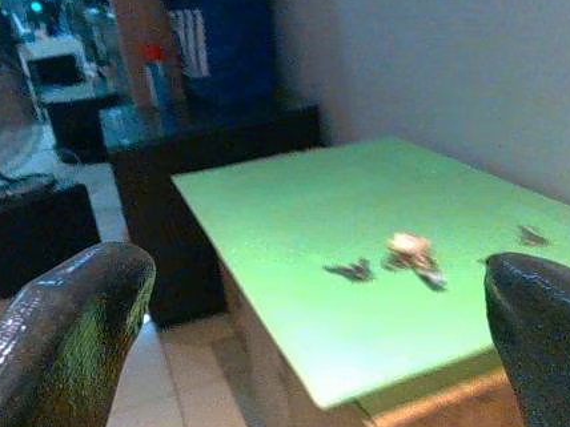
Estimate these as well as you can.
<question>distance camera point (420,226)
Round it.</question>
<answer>Point (420,226) lies at roughly 68 cm from the camera.</answer>
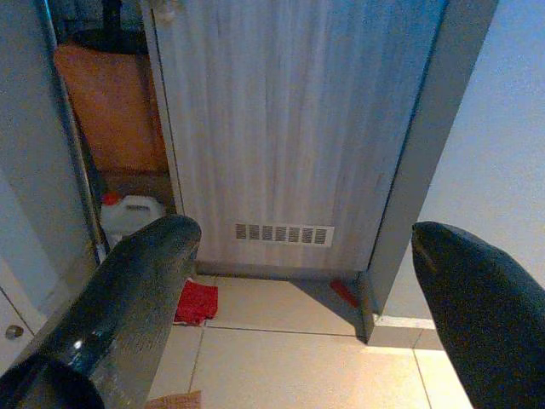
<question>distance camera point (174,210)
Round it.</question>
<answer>Point (174,210) lies at roughly 99 cm from the camera.</answer>
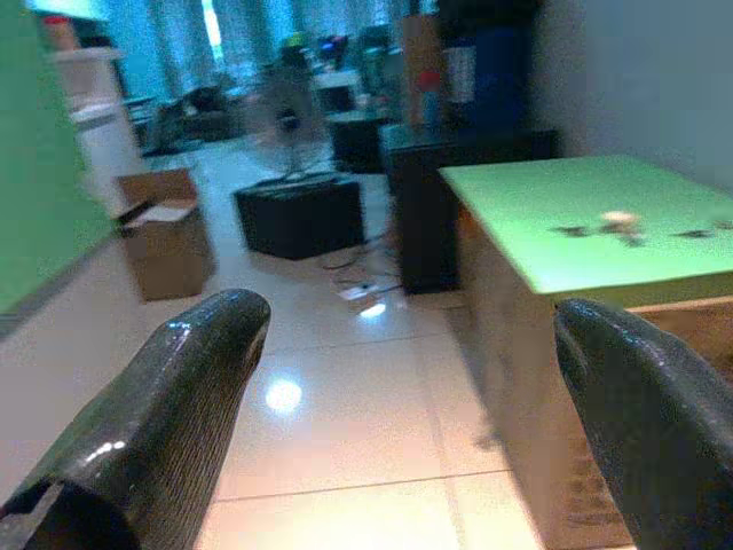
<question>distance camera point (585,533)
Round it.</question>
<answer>Point (585,533) lies at roughly 79 cm from the camera.</answer>
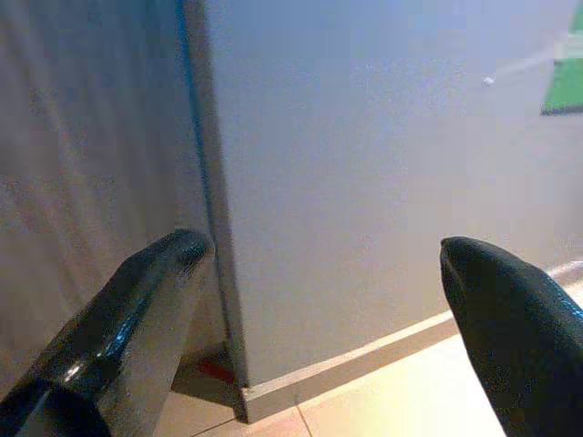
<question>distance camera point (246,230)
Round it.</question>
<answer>Point (246,230) lies at roughly 60 cm from the camera.</answer>
